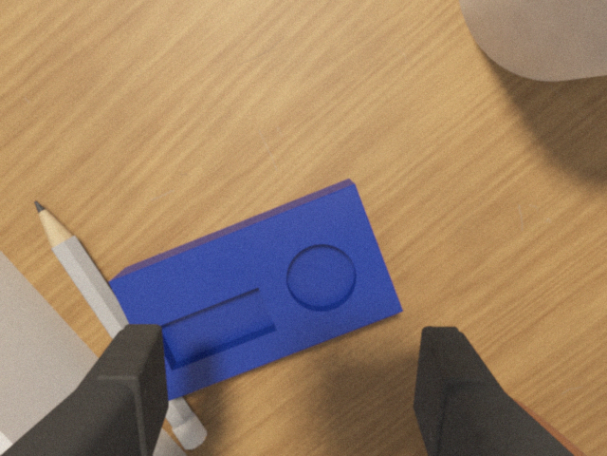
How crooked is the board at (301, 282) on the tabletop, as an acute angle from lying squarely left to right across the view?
~22 degrees
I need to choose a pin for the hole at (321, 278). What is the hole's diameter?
~2.4 cm
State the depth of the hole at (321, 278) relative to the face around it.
~0.6 cm
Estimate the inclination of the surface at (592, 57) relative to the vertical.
~1 degree
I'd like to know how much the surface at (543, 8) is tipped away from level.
~89 degrees
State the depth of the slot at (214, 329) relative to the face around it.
~0.7 cm
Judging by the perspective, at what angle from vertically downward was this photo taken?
~11 degrees
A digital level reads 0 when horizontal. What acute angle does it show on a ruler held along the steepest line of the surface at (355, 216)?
~0 degrees
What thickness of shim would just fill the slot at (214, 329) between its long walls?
~1.7 cm
